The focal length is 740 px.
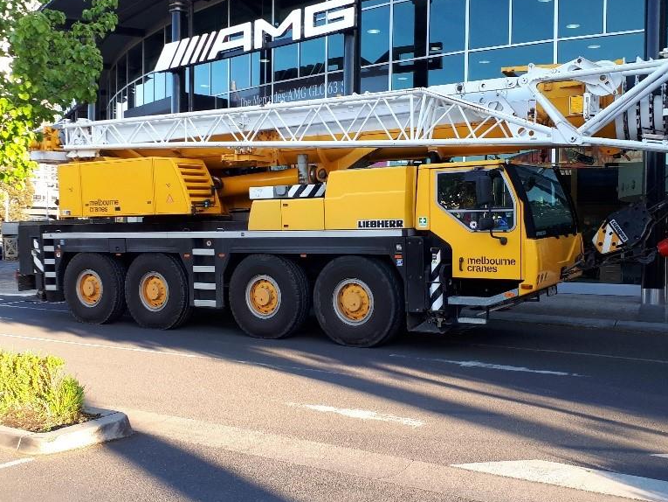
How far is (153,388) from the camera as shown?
7.83m

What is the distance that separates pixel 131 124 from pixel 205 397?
7092mm

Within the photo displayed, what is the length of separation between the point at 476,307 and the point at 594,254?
220 cm

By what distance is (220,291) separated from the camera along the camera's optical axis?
38.2 ft

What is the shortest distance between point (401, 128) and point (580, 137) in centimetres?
250

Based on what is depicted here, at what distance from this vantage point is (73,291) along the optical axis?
13.3 m

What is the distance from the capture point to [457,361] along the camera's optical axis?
30.8 ft

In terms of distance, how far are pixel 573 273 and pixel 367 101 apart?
3881 millimetres

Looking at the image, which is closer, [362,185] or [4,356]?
[4,356]

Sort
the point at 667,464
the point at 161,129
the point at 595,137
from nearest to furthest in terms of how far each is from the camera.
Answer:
the point at 667,464
the point at 595,137
the point at 161,129

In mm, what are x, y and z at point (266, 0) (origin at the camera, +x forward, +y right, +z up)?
(22753, -2101, 7815)

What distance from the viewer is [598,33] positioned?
55.1 feet

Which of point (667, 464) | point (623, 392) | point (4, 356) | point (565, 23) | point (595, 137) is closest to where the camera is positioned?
point (667, 464)

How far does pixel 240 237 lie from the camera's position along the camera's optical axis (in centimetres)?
1139

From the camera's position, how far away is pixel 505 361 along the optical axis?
9419 mm

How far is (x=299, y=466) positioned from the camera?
530 centimetres

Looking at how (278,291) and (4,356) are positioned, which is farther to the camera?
(278,291)

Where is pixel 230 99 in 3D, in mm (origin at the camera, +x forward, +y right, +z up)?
(23612, -3332, 4897)

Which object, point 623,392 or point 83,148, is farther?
point 83,148

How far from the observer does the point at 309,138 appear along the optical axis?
1149cm

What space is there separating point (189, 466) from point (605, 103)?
24.3 feet

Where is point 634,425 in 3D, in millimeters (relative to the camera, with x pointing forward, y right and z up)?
(6439, 2567, -1488)

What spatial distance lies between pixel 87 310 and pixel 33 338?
1.88 meters
